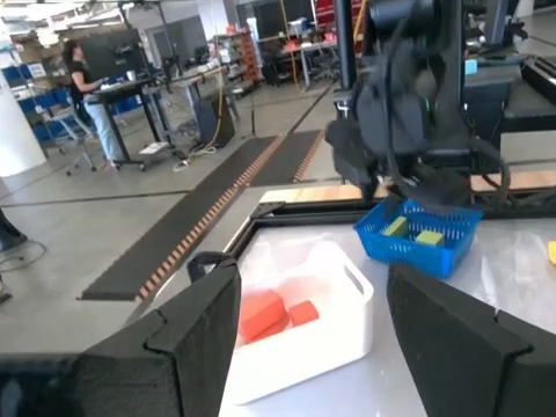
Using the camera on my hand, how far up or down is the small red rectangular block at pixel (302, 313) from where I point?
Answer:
Down: 221 millimeters
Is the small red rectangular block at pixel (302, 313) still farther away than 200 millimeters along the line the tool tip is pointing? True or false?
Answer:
True
